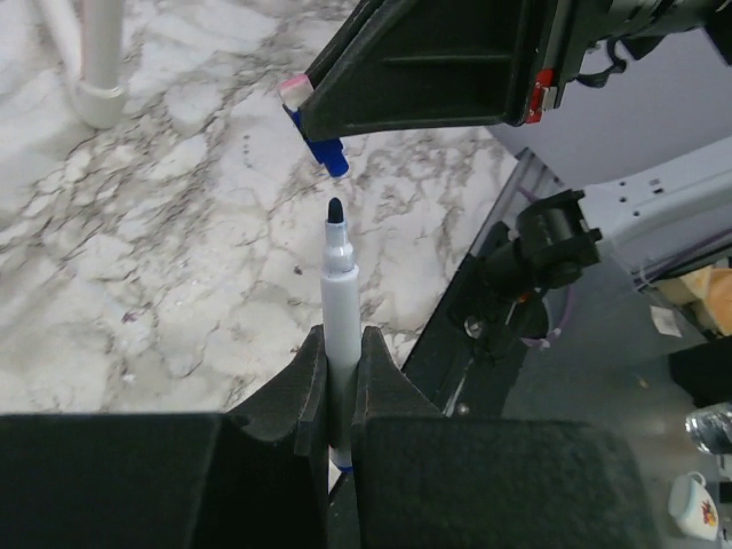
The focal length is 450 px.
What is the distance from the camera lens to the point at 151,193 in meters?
0.388

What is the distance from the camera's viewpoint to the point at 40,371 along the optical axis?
0.296 m

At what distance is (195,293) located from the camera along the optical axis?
1.219 feet

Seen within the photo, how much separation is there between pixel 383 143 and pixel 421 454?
1.894 feet

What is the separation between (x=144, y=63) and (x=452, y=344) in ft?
1.402

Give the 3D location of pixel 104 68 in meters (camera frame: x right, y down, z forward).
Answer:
(-0.199, -0.159, 0.332)

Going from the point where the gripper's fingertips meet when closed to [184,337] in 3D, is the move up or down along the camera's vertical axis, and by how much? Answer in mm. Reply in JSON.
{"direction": "down", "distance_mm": 27}

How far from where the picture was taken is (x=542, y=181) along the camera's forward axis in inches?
29.33

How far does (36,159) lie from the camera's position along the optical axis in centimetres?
35.0

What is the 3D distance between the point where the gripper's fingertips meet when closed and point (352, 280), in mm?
52

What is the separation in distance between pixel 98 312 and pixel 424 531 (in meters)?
0.362

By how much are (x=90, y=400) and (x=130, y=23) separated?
14.88 inches

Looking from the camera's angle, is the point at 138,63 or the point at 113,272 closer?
the point at 113,272

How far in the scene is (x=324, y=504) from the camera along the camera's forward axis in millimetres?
91

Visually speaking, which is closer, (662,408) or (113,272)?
(113,272)

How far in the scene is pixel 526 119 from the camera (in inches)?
6.88

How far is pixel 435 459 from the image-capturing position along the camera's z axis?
32 mm

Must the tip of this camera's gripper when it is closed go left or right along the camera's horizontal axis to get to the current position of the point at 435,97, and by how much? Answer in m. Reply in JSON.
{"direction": "right", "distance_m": 0.032}

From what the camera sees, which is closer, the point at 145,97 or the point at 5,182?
the point at 5,182

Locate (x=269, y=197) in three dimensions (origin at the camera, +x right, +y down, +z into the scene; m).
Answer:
(-0.101, -0.083, 0.450)

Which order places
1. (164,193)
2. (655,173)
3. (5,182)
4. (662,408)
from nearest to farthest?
(5,182) → (164,193) → (655,173) → (662,408)

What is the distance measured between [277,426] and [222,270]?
0.343m

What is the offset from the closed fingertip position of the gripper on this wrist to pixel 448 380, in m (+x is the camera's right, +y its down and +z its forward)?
(0.090, 0.086, 0.322)

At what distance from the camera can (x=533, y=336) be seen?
0.565 metres

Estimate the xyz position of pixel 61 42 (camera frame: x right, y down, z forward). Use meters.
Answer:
(-0.262, -0.202, 0.377)

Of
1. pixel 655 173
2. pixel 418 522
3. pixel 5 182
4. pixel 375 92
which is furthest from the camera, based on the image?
pixel 655 173

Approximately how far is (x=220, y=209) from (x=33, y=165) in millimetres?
144
